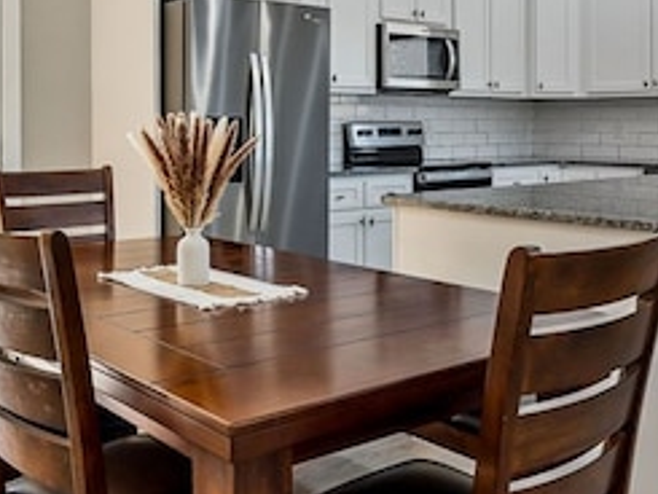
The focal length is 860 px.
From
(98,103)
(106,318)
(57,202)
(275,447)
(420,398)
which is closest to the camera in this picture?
(275,447)

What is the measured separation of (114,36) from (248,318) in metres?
2.77

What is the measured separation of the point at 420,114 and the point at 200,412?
16.6 feet

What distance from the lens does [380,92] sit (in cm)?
541

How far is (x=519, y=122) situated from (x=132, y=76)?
3.76 meters

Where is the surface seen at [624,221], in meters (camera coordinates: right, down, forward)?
(0.78, -0.09, 2.50)

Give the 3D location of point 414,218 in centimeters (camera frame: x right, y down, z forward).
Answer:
(28, -11, 306)

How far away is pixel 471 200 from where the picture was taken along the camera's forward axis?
2.96 metres

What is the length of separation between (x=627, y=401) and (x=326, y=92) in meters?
3.19

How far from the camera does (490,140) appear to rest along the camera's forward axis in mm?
6630

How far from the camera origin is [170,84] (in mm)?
3891

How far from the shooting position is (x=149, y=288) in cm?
192

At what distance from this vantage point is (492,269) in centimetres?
288

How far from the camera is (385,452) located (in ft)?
10.2

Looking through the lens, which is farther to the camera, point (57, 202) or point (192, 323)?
point (57, 202)

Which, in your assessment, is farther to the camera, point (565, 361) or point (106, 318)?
point (106, 318)

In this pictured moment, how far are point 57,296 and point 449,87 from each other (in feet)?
15.5

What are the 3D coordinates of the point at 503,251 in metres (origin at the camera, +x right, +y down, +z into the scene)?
(0.53, 0.00, 2.85)

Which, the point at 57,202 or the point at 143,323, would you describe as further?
the point at 57,202

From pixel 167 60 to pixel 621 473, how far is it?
290cm

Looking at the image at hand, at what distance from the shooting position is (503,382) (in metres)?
1.25

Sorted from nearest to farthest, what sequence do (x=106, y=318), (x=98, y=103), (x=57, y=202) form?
(x=106, y=318) → (x=57, y=202) → (x=98, y=103)

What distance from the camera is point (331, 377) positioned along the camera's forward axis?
1363 millimetres
